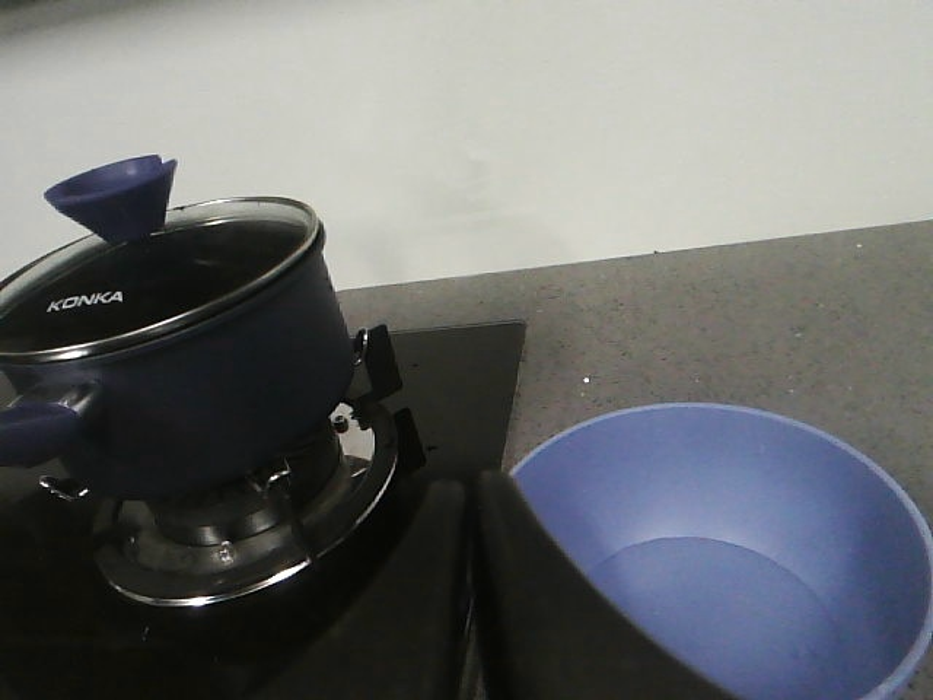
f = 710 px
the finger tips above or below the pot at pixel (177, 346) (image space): below
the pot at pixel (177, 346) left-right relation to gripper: left
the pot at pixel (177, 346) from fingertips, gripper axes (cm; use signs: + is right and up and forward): (-12, -4, 18)
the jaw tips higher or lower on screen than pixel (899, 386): lower
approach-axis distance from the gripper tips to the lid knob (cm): 25
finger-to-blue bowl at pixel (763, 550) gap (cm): 23
